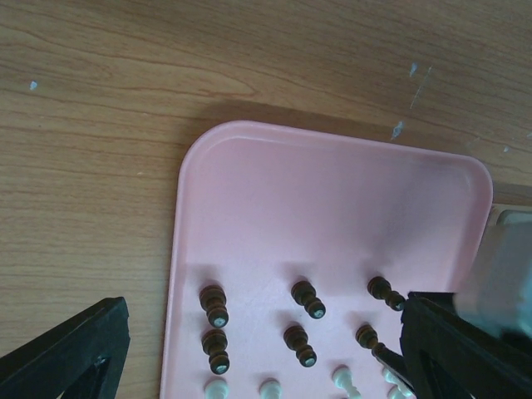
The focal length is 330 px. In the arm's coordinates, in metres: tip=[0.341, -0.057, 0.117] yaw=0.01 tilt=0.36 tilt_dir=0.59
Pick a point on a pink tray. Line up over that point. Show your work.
Pink tray: pixel (281, 204)
Going straight down, the gripper lands at: (212, 221)
Offset right in the picture ≈ 0.042 m
Offset up in the picture ≈ 0.007 m
Picture right, in the arm's axes = (cos(yaw), sin(yaw)) = (cos(0.01), sin(0.01)) = (1.000, 0.010)
Picture up, in the arm's axes = (-sin(yaw), cos(yaw)) = (-0.010, 1.000)
Move = offset right × picture right + offset up × picture up = 0.042 × (1.000, 0.010) + 0.007 × (-0.010, 1.000) = (0.042, 0.007) m
Goal = tip + move = (0.341, -0.057) + (0.042, 0.007) = (0.383, -0.050) m
Length of the move = √(0.042² + 0.007²) = 0.043 m
Lined up before the move (within 0.02 m)? 0.043 ≥ 0.02, so no
